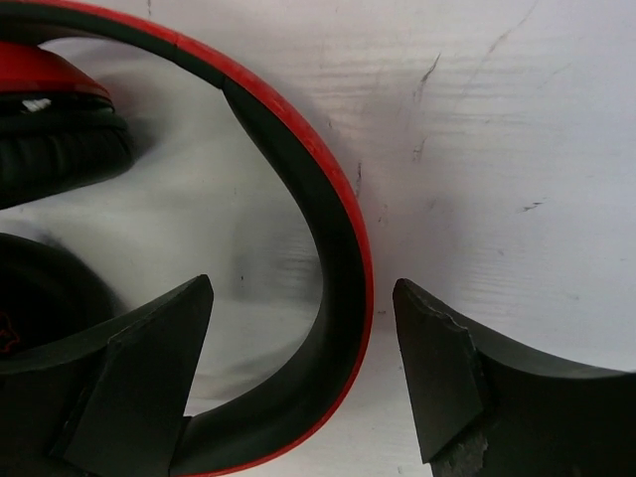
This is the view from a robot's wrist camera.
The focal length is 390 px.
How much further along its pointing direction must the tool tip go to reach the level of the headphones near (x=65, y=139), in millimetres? 10 mm
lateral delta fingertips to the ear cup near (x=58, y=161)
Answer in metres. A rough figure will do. 0.07 m left
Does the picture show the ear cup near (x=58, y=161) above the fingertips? yes
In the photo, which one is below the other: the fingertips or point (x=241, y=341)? point (x=241, y=341)
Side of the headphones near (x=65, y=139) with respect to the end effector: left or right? left
